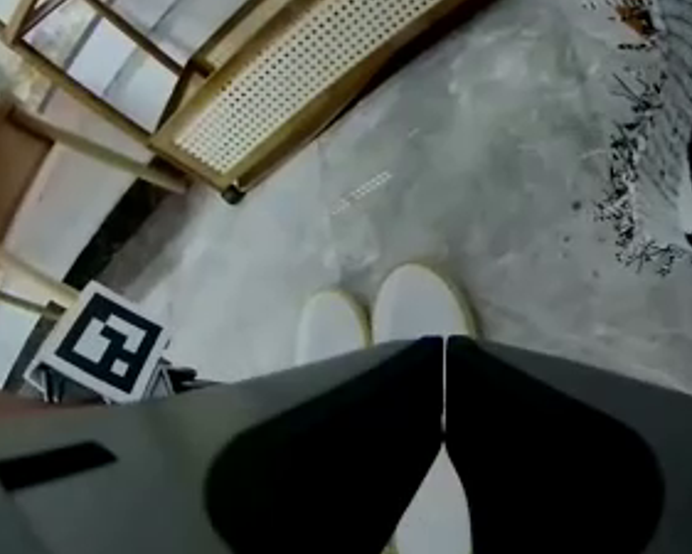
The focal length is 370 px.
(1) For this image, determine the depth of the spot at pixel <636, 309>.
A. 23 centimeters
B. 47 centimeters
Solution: A
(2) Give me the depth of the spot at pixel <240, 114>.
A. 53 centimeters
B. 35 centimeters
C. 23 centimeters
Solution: A
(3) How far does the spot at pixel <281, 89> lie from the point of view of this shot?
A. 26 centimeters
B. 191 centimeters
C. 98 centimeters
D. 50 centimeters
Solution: D
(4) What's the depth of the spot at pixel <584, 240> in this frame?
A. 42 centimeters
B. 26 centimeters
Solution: B
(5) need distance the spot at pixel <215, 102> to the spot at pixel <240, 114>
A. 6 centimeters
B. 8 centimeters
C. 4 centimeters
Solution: C
